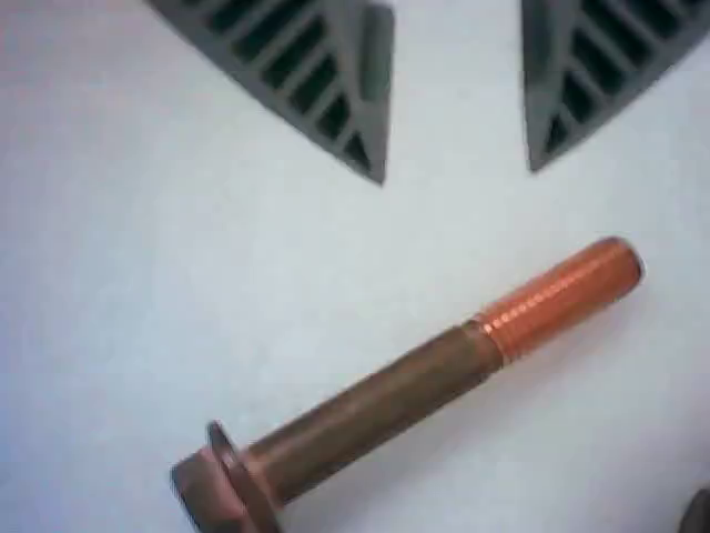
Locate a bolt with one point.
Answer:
[412, 390]

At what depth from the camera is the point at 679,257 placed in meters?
0.186

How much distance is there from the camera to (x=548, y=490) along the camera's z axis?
228 millimetres

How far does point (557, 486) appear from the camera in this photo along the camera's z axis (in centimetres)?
22.7
